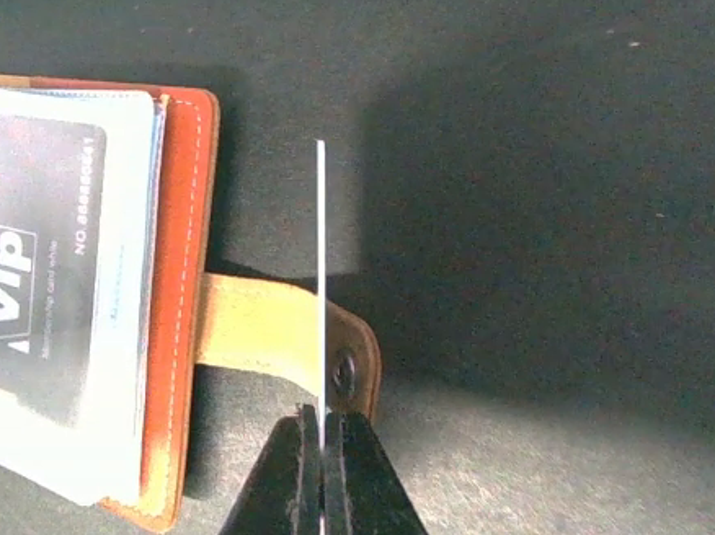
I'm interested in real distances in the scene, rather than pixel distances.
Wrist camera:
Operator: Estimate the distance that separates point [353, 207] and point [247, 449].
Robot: Somewhere around 2.5 inches.
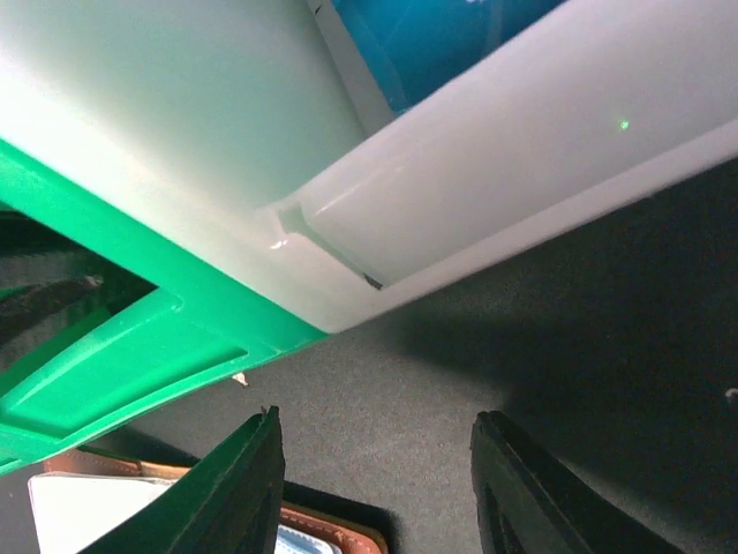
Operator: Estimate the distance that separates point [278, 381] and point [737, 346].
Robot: Somewhere around 4.3 inches.
